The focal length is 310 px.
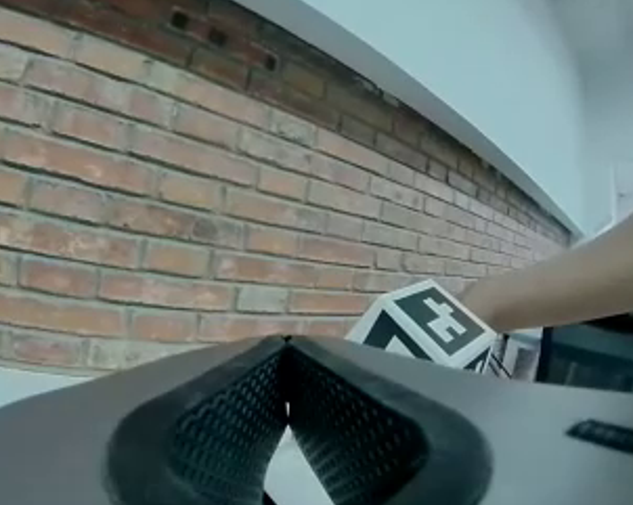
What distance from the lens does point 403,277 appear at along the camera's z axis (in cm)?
89.9

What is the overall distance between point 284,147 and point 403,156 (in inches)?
15.38

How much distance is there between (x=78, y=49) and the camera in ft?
1.11

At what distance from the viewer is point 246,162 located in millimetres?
552

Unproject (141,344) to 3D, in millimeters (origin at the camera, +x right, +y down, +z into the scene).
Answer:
(-287, 165, 492)

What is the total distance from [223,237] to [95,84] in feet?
1.09

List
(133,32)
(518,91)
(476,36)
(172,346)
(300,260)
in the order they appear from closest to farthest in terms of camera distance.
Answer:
(133,32)
(172,346)
(300,260)
(476,36)
(518,91)

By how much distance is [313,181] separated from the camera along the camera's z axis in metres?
0.65

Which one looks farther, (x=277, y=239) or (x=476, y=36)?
(x=476, y=36)

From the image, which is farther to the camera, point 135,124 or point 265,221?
point 265,221

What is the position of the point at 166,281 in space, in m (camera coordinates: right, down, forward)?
(-0.247, 0.056, 0.502)

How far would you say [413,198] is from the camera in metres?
0.88

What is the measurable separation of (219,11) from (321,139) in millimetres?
336

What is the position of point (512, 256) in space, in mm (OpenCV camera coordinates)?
(970, 52, 1473)

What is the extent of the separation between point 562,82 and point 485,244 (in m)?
1.46

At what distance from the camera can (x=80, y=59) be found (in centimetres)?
34.4

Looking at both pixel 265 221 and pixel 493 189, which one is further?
pixel 493 189

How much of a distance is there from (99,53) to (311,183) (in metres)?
0.46

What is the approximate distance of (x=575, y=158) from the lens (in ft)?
6.19

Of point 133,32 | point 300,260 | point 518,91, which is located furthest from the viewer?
point 518,91

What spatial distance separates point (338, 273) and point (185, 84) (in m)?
0.51

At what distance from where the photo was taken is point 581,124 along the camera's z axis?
6.866 ft

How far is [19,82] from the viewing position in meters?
0.30
